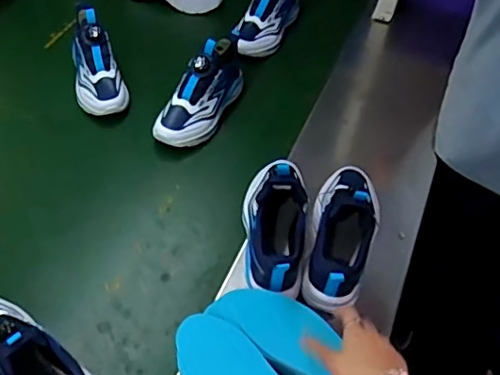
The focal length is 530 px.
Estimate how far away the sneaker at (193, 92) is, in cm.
96.4
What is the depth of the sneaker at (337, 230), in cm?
74.2
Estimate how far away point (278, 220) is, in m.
0.718
